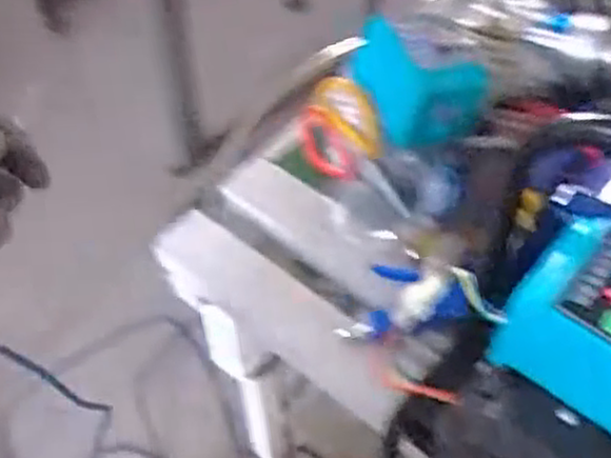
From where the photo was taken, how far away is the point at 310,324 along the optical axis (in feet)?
2.54

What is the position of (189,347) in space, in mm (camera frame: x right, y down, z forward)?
(-222, 227, 1545)

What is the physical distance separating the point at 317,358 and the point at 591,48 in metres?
0.43

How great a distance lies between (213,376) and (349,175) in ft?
2.44

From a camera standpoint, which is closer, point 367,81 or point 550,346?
point 550,346

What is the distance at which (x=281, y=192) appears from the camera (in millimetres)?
874

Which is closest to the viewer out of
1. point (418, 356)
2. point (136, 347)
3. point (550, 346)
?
point (550, 346)

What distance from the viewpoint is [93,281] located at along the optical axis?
5.839 feet

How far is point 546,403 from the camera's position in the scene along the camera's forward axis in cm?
52.4

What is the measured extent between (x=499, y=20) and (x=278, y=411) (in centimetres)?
72.9

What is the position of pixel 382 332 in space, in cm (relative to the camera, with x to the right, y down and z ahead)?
(7.3, 9.7, 75.5)

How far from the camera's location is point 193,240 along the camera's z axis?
0.86 meters

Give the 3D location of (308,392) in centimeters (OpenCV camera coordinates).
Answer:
(0.4, 26.5, 131.1)

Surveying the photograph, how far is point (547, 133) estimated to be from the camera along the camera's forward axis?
20.80 inches

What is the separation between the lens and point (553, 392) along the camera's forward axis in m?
0.52

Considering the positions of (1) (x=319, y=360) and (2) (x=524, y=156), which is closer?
(2) (x=524, y=156)

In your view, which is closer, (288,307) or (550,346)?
(550,346)

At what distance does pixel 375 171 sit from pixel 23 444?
93.2 centimetres

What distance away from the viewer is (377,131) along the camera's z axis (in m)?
0.87

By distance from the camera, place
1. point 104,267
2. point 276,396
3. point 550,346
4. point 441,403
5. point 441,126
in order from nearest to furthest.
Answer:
point 550,346
point 441,403
point 441,126
point 276,396
point 104,267

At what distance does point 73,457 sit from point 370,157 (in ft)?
2.96

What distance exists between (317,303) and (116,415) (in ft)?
2.63

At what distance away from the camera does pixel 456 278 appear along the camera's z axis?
0.63m
